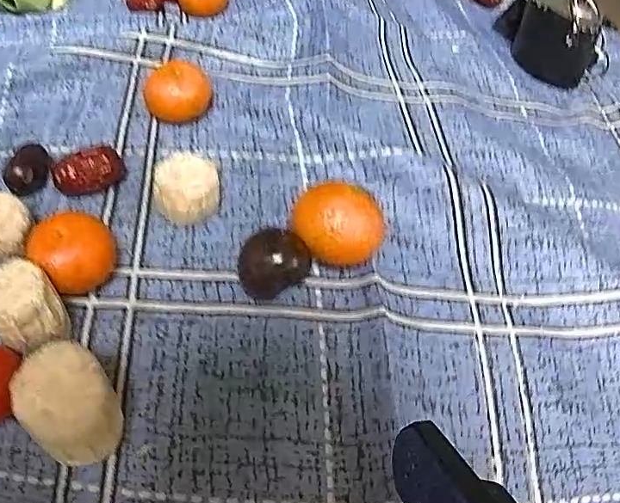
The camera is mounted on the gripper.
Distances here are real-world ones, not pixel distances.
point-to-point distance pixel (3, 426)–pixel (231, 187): 13.8 cm.
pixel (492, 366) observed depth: 19.7 cm.
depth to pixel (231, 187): 23.2 cm.
